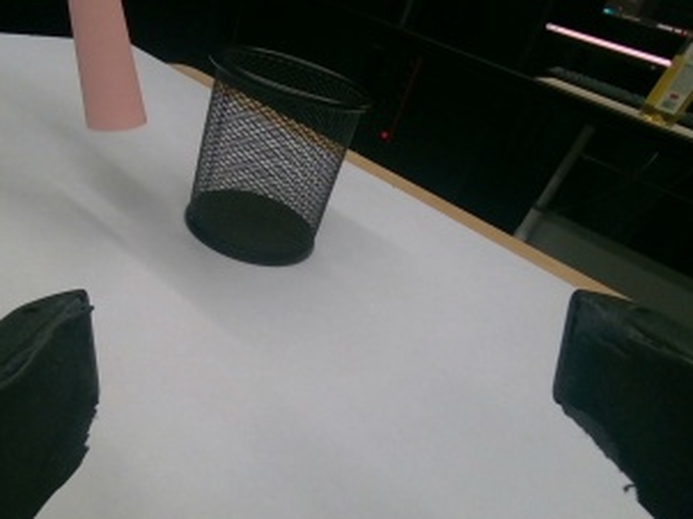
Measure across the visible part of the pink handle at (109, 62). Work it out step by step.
Real size ≈ 2.5 cm
Endpoints: (78, 68), (132, 59)
Size in pixels = √((132 - 78)² + (68 - 59)²) = 55 px
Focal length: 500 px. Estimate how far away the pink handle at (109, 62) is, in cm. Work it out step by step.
Distance from the camera = focal length · real size / size in pixels = 500 · 2.5 / 55 = 22.7 cm
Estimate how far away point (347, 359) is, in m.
0.240
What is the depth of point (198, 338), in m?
0.221
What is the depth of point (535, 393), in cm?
25.9
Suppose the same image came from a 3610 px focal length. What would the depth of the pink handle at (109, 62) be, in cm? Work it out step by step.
Distance from the camera = focal length · real size / size in pixels = 3610 · 2.5 / 55 = 164.1 cm
